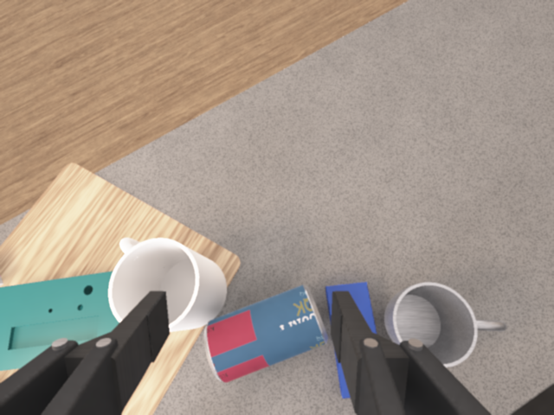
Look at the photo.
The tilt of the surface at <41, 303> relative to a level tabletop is 0°.
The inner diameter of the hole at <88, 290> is 1.2 centimeters.
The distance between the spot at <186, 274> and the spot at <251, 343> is 13.8 centimeters.
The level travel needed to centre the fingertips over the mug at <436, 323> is 14.8 centimeters.
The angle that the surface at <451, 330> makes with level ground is 83°.
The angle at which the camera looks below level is 70°.
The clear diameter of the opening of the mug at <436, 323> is 7.1 centimeters.
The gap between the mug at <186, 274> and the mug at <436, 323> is 18.7 centimeters.
